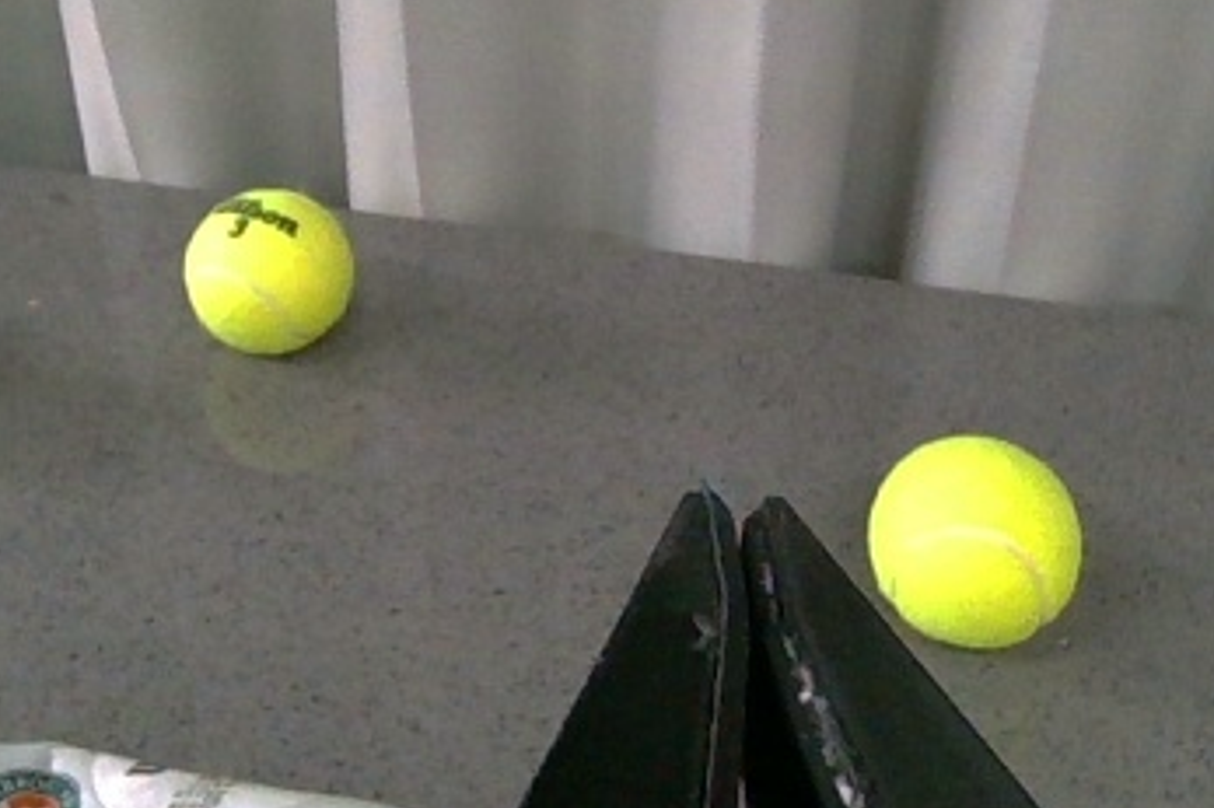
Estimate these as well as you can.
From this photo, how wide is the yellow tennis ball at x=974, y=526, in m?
0.066 metres
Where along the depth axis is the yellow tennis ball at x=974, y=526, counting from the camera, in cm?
43.2 centimetres
